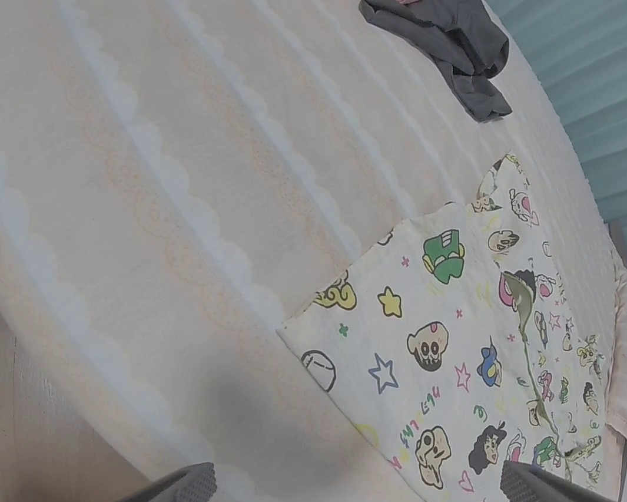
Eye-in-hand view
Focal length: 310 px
depth difference (pixel [218, 64] farther than pixel [133, 89]) = 3.5 centimetres
depth difference (pixel [474, 168] farther than pixel [336, 457]) = 18.3 centimetres
depth difference (pixel [402, 501] farther than pixel [119, 403]) = 4.3 centimetres
distance from pixel [402, 501] to pixel [218, 64] = 32.5 centimetres
viewer distance to pixel [291, 243] = 18.2 centimetres
pixel [291, 243] to pixel [133, 89] straight line = 13.3 centimetres
